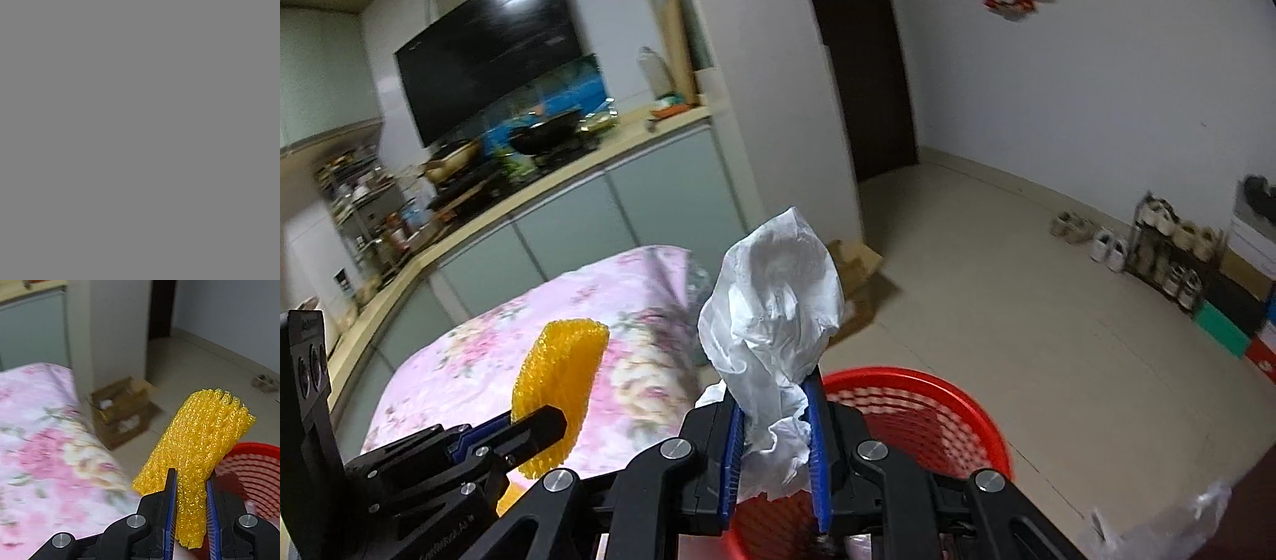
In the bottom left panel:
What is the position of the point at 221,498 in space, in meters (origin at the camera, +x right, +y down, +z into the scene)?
(0.031, 0.031, 0.087)

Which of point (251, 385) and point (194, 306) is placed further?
point (194, 306)

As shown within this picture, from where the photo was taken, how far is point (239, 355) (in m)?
1.960

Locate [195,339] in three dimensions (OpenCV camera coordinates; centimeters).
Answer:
(53.8, -81.7, 227.1)

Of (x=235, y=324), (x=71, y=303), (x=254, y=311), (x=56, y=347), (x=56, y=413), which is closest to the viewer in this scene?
(x=56, y=413)

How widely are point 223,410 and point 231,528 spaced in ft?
0.190

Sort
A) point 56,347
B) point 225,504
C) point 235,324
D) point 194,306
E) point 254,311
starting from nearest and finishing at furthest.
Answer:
point 225,504, point 56,347, point 254,311, point 235,324, point 194,306

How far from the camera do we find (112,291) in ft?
2.975

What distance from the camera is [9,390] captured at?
1.284ft

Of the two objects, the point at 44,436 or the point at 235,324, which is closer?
the point at 44,436

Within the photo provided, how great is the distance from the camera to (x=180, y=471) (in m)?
0.105

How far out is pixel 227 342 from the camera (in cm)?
201.7

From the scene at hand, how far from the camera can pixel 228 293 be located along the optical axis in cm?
176.4

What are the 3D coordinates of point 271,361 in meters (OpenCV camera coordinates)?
(1.079, -0.496, 1.743)

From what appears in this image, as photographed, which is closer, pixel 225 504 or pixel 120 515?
pixel 225 504

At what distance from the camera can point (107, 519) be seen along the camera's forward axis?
0.214m

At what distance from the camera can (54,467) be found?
0.262 metres

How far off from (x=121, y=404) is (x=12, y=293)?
74.6 centimetres

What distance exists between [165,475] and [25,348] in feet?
3.839

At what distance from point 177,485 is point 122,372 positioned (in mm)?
1134

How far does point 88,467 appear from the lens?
0.267m

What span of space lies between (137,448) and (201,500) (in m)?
1.122

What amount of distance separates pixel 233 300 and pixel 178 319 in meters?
0.708
